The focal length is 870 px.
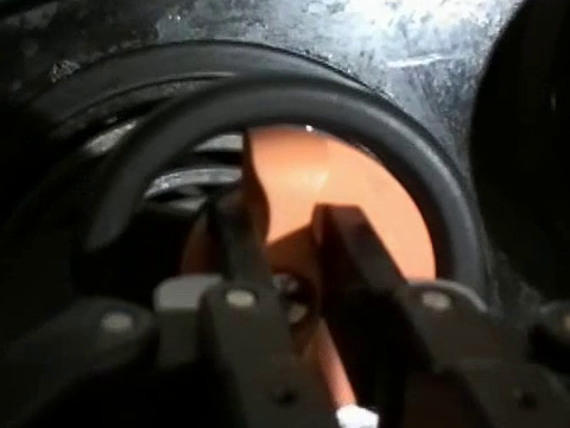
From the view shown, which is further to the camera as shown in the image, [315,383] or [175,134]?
[175,134]

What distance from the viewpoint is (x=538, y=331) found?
0.13 meters

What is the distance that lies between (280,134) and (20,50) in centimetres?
17.6

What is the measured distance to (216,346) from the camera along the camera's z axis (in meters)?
0.12

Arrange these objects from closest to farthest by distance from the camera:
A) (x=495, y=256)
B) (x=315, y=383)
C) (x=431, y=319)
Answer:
(x=315, y=383) < (x=431, y=319) < (x=495, y=256)

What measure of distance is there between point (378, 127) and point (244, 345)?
75 mm

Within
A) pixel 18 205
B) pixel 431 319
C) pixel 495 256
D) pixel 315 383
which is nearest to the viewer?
pixel 315 383

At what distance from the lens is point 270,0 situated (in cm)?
33.4

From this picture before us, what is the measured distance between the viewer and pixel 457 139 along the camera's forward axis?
1.192 feet

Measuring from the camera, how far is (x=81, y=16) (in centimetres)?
31.7

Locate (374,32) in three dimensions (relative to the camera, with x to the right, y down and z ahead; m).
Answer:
(0.034, -0.071, 0.347)

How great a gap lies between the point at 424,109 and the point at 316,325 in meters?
0.20

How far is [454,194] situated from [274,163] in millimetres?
38

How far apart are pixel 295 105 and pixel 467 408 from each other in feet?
0.28

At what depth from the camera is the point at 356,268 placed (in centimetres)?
14.6

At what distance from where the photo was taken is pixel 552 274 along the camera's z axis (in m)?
0.39

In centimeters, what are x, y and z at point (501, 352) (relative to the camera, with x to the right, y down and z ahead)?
(2.6, 1.7, 11.7)

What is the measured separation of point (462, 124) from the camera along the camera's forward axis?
363mm

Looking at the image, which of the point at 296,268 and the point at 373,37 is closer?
the point at 296,268

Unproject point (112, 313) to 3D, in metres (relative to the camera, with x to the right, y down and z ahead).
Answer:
(-0.024, 0.014, 0.119)

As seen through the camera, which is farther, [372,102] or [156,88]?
[156,88]

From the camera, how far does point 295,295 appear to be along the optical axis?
0.572ft
